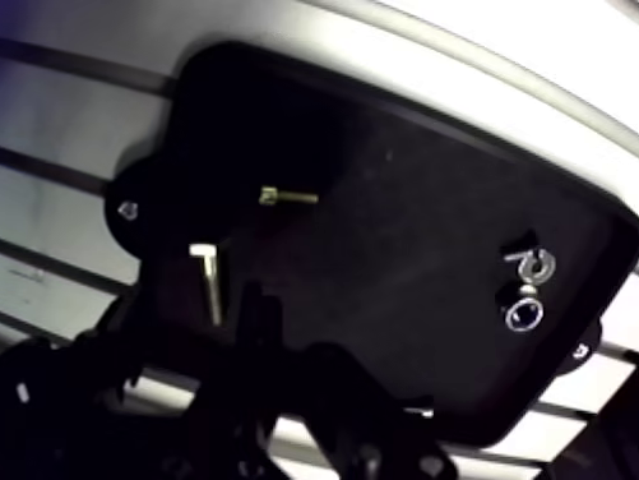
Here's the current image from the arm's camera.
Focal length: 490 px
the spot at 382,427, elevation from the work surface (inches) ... 4
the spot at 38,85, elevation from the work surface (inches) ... 0
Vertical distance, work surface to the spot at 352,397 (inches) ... 4
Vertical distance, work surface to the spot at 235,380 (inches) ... 4
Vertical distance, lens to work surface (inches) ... 7
